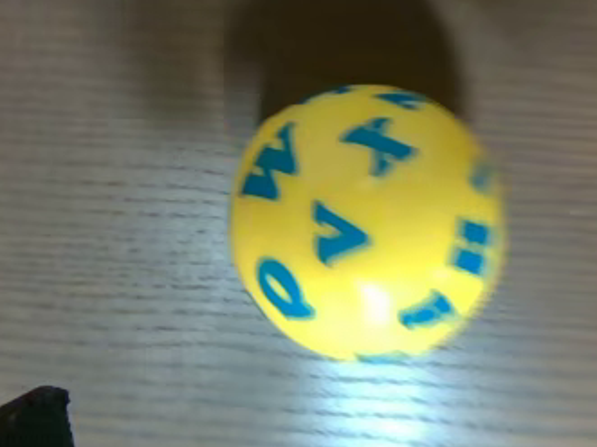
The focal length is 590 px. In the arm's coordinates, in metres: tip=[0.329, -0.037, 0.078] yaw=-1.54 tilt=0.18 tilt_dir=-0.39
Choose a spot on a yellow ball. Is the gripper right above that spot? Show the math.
Yellow ball: at (368, 233)
Going straight down, the gripper lands at: (329, 337)
Offset right in the picture: about 0.008 m
Offset up in the picture: about 0.024 m
Picture right, in the arm's axes = (cos(yaw), sin(yaw)) = (cos(-1.54), sin(-1.54)) = (0.031, -1.000)
Picture up, in the arm's axes = (-sin(yaw), cos(yaw)) = (1.000, 0.031)
Move = offset right * picture right + offset up * picture up = 0.008 * (0.031, -1.000) + 0.024 * (1.000, 0.031) = (0.024, -0.007) m
Goal = tip + move = (0.329, -0.037) + (0.024, -0.007) = (0.353, -0.044) m
Distance to move = sqrt(0.024^2 + (-0.007)^2) = 0.025 m
Lined up (within 0.02 m)? 0.025 >= 0.02, so no
